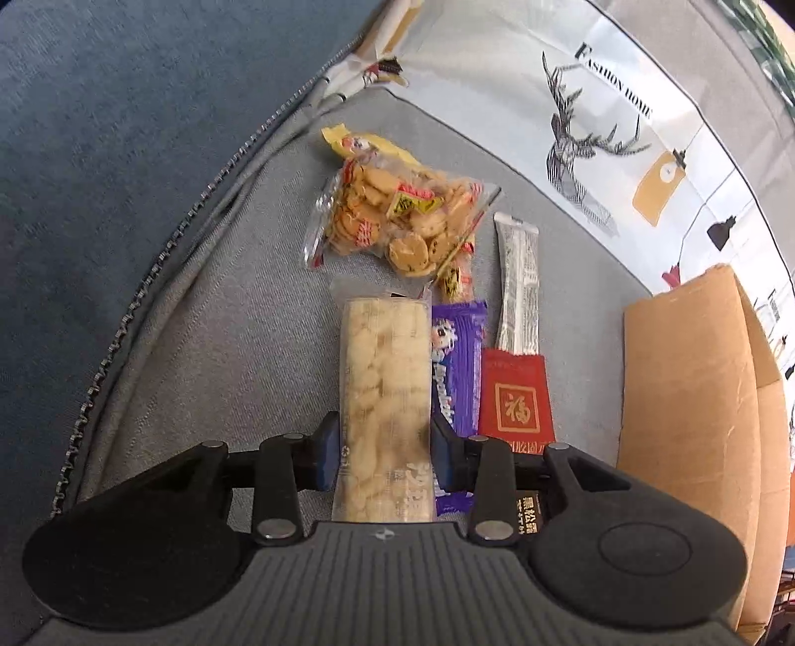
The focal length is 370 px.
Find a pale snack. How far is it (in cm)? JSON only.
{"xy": [385, 483], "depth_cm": 13.4}
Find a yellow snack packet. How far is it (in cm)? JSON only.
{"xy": [346, 142], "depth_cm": 20.8}
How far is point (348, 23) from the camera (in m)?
0.19
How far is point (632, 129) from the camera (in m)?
0.34
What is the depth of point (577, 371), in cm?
26.3
